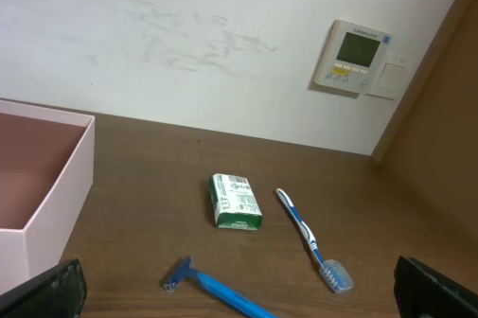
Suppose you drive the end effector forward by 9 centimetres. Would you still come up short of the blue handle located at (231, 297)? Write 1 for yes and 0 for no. 1
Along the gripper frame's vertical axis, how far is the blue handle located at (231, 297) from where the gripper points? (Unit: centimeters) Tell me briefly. A correction of 16.0 centimetres down.
